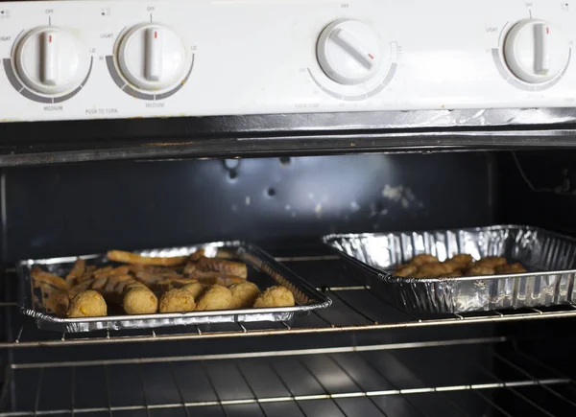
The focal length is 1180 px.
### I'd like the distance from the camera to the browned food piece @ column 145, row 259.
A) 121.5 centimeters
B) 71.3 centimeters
A

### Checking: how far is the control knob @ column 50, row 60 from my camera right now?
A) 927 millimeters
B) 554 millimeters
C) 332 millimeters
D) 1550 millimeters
A

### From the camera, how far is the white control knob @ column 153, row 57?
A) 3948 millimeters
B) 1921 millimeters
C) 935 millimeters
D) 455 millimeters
C

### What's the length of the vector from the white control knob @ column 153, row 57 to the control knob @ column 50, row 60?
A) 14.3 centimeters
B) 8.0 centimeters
B

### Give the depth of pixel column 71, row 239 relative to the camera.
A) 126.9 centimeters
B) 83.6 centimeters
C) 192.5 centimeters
A

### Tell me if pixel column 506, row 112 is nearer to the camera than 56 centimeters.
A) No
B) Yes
A

